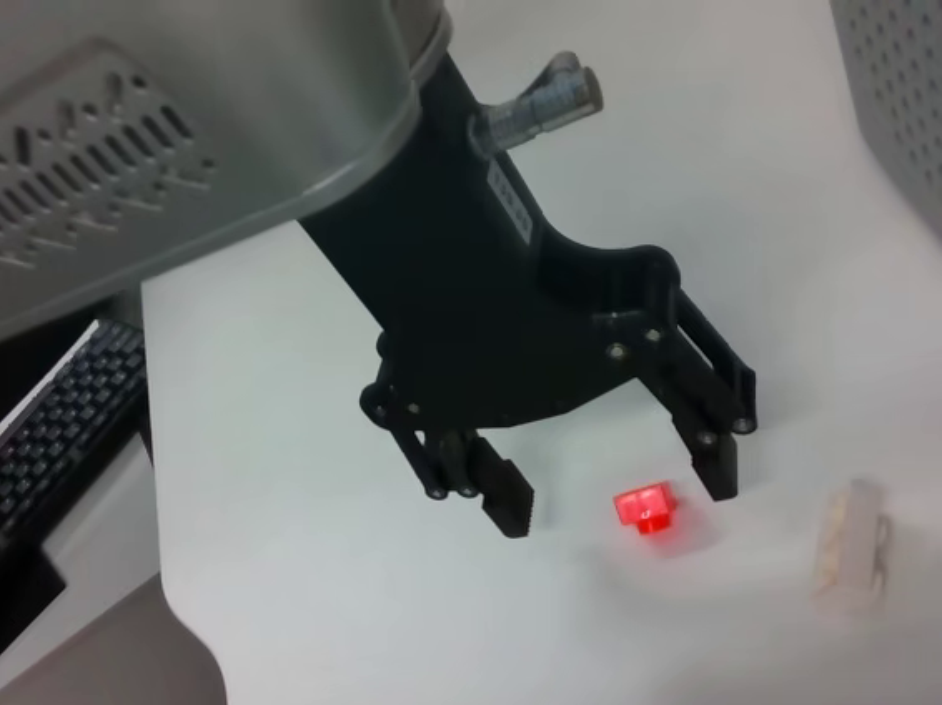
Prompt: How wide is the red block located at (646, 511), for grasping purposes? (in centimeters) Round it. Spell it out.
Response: Two centimetres.

